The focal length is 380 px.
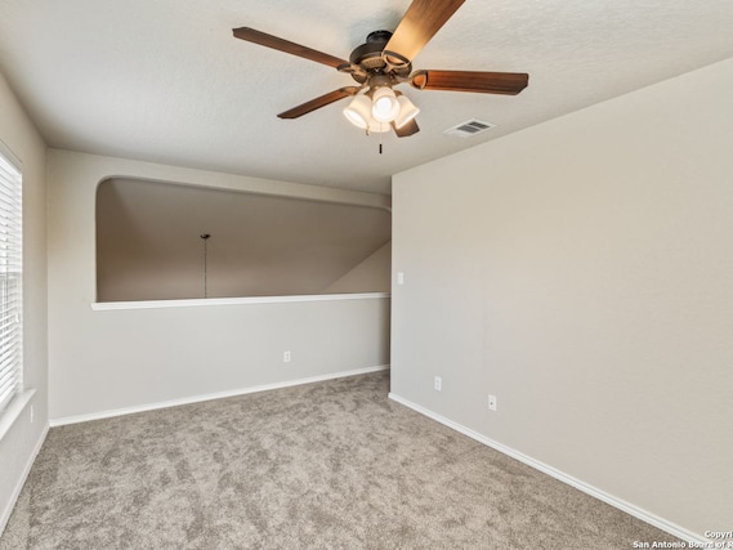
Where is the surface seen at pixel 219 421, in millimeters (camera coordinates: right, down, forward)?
(-1263, 1261, 3252)

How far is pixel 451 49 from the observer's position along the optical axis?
1703 mm

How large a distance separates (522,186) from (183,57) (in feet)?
7.19

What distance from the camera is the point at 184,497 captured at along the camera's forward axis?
2.19 metres

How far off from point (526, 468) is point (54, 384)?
3737 mm

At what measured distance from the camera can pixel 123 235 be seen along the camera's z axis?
464cm

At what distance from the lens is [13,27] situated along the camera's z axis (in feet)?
5.05

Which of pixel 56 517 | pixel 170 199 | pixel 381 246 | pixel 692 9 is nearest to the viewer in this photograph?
pixel 692 9

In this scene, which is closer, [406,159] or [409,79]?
[409,79]

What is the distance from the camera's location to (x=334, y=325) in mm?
4565

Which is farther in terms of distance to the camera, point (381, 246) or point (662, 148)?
point (381, 246)

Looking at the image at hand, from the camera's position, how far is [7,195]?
7.15 ft

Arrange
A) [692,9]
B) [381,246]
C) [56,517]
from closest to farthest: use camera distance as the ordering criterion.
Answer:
[692,9]
[56,517]
[381,246]

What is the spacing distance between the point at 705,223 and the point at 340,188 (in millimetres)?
3389

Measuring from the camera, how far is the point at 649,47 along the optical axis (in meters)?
1.69

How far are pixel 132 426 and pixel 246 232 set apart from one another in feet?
9.02

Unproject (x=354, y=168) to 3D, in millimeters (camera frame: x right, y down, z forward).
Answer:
(-113, -1020, 3631)

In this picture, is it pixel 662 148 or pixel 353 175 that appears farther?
pixel 353 175

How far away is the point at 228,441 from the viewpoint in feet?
9.53

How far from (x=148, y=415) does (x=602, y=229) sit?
3.83 meters

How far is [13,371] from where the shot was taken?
7.50 feet

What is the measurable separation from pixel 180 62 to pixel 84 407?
3022mm

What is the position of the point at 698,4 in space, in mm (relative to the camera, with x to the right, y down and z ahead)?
(1229, -1002, 1430)
